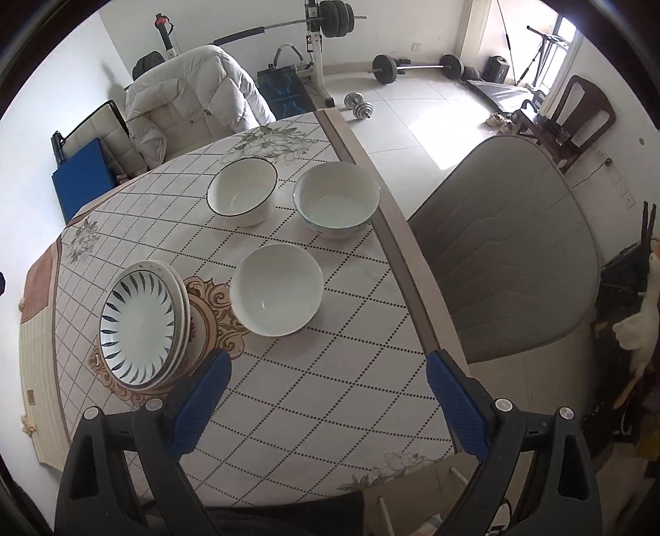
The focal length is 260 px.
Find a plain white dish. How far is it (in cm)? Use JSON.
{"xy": [335, 196], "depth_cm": 38.3}
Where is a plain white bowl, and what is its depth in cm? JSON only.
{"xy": [239, 194], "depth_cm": 40.7}
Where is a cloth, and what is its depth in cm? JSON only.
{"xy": [202, 81], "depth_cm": 64.8}
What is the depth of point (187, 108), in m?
0.739
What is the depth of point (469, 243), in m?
0.485
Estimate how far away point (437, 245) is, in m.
0.596
